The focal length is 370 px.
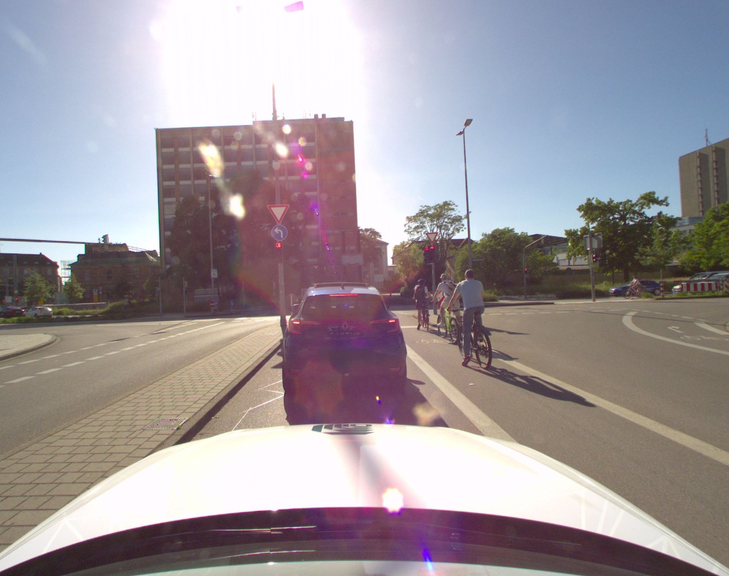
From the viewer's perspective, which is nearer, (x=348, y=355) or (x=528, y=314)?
(x=348, y=355)

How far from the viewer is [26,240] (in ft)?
66.0

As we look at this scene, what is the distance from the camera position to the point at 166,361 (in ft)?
25.5

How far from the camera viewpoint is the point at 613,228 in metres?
45.6

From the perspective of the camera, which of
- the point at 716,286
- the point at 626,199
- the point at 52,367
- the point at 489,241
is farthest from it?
the point at 626,199

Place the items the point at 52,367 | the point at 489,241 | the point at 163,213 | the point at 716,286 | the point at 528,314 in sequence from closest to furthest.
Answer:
the point at 52,367 < the point at 528,314 < the point at 716,286 < the point at 489,241 < the point at 163,213

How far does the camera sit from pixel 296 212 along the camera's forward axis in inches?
2164

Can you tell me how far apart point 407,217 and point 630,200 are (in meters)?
32.7

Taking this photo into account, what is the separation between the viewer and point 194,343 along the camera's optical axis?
10528 millimetres

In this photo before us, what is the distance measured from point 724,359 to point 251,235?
4861 centimetres

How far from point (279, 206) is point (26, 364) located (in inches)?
347

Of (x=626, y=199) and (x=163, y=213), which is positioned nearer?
(x=626, y=199)

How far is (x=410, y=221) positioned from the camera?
6991 centimetres

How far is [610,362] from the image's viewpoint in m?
7.34

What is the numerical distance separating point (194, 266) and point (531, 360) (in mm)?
52174

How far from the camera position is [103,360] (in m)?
8.48

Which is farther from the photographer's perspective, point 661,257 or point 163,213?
point 163,213

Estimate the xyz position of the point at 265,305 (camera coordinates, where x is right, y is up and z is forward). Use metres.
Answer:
(-13.78, -2.33, 49.38)

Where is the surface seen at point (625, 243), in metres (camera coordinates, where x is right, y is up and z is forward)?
(29.27, 5.00, 44.16)

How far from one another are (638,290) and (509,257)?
13.0m

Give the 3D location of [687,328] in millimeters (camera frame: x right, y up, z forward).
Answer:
(9483, -1183, 11725)

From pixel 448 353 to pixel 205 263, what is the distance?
150ft

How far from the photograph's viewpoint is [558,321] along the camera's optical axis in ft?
46.4
